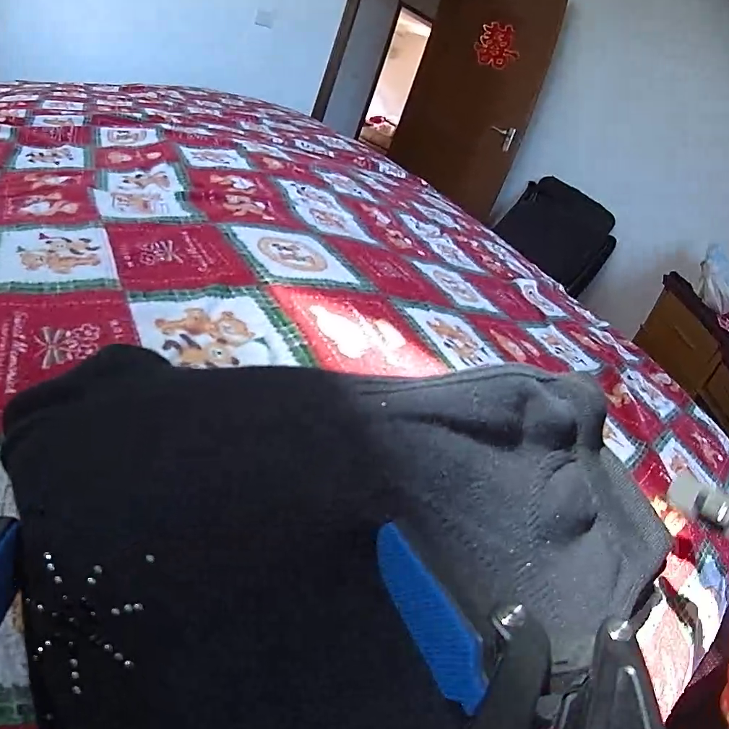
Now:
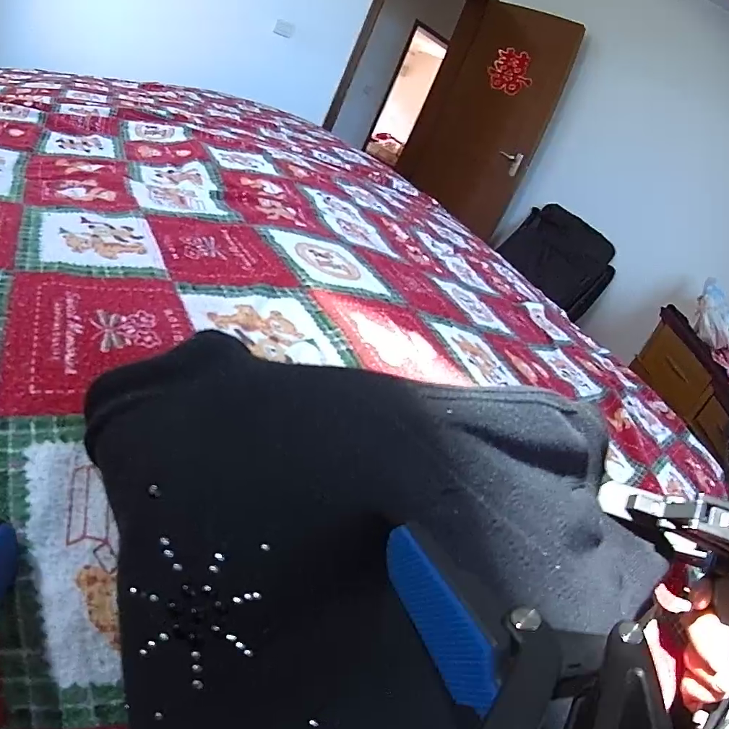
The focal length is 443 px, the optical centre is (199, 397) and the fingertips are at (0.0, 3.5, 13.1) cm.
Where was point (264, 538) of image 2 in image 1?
[153, 549]
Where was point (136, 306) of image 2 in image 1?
[82, 320]
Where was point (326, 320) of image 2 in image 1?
[281, 316]
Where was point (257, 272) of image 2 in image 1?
[213, 272]
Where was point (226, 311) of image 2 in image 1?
[175, 316]
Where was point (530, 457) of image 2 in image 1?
[499, 441]
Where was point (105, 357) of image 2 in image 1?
[45, 373]
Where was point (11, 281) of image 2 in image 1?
out of view
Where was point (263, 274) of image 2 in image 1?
[219, 274]
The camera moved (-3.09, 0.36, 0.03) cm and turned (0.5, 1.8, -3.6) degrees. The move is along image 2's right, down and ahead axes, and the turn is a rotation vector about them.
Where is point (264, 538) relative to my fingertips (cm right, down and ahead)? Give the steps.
In image 1: (153, 549)
Lens distortion: small
With the camera's turn undone = (153, 549) rotated by (-0.5, -1.8, 3.6) degrees = (129, 550)
Disparity in x = 129 - 264 = -135 px
Pixels from centre = 129 - 199 = -70 px
Depth = (focal length · move right - pixels from centre · move ahead) / disparity = (443 · (-3.09) - (-70) · 0.03) / (-135) = (-1368.87 - (-2.1)) / (-135) = -1366.77 / (-135) = 10.1 cm
Right of the camera ≈ 1.5 cm
Down from the camera ≈ 3.4 cm
Offset = (right, down, depth) - fingertips = (1.5, 3.4, 10.1) - (0.0, 3.5, 13.1) = (1.5, -0.1, -3.0) cm
Would the fingertips close on that exact spot? maybe
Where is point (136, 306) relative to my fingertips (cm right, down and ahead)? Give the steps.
In image 1: (82, 320)
Lens distortion: small
With the camera's turn undone = (82, 320) rotated by (-0.5, -1.8, 3.6) degrees = (72, 316)
Disparity in x = 72 - 136 = -64 px
Pixels from centre = 72 - 199 = -127 px
Depth = (focal length · move right - pixels from centre · move ahead) / disparity = (443 · (-3.09) - (-127) · 0.03) / (-64) = (-1368.87 - (-3.81)) / (-64) = -1365.06 / (-64) = 21.3 cm
Right of the camera = (x - centre x) · depth / focal length = (136 - 199) · 21.3 / 443 = -3.0 cm
Down from the camera = (y - centre y) · depth / focal length = (306 - 397) · 21.3 / 443 = -4.4 cm
Offset = (right, down, depth) - fingertips = (-3.0, -4.4, 21.3) - (0.0, 3.5, 13.1) = (-3.0, -7.9, 8.2) cm
Would the fingertips close on that exact spot? no
